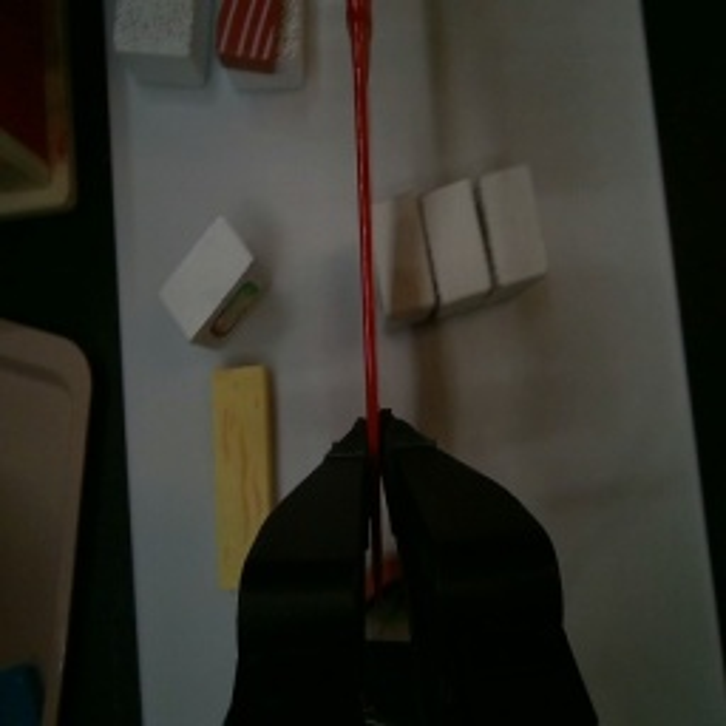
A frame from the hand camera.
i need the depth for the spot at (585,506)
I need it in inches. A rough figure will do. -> 9 inches.
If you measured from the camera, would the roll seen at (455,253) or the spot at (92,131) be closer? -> The roll seen at (455,253).
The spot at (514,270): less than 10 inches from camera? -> Yep.
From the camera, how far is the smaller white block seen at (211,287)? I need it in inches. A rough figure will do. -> 7 inches.
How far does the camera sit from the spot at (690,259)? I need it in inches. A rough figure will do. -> 9 inches.
